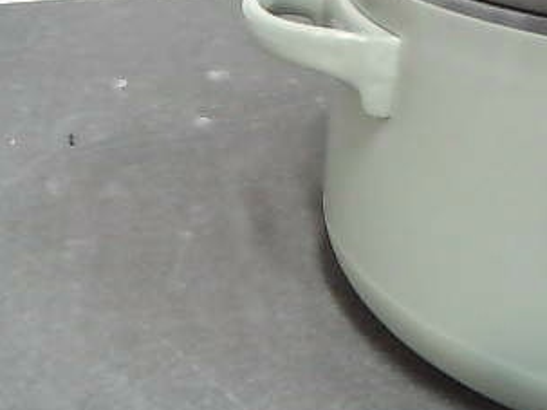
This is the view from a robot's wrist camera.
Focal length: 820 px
Work out which of the point at <60, 244> and the point at <342, 127> is closer to the camera.
[1] the point at <60, 244> [2] the point at <342, 127>
Answer: [2] the point at <342, 127>
What's the camera's distance to the point at <268, 264>?
[1] 8 centimetres [2] 36 centimetres [3] 17 centimetres
Answer: [2] 36 centimetres
Is the point at <64, 22> less than 40 centimetres out from the lens?
[1] No [2] Yes
Answer: [1] No
What's the 3D distance the point at <302, 367> to the point at <60, 244>?
[1] 14 centimetres [2] 9 centimetres
Answer: [1] 14 centimetres
Distance from camera to the point at <504, 289>: does it exceed 10 centimetres?
[1] No [2] Yes
Answer: [2] Yes
